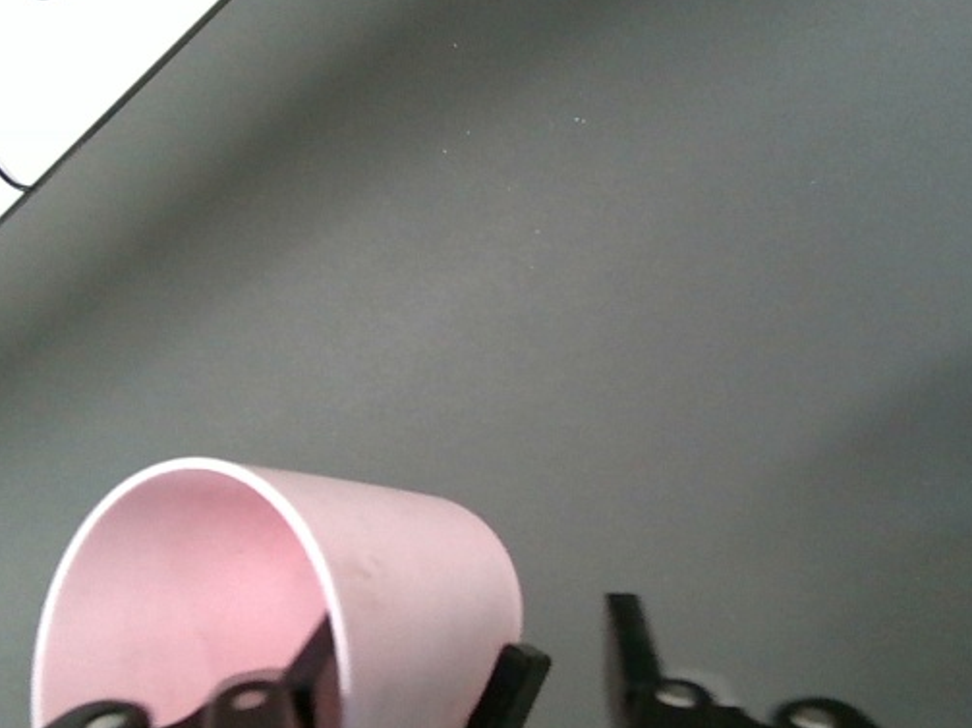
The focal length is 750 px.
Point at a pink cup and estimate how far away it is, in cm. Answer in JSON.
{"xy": [205, 568], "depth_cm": 17.1}
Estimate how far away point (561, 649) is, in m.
0.577
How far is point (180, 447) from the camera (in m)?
0.669
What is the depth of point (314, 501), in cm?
12.9
